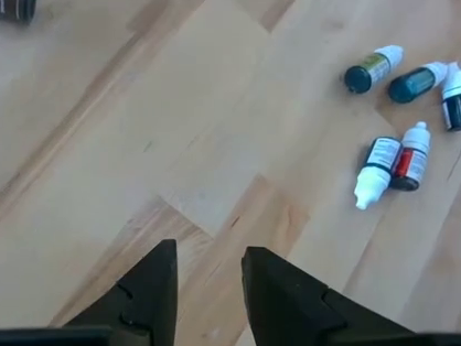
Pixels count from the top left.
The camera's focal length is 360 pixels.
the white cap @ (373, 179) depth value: 216 mm
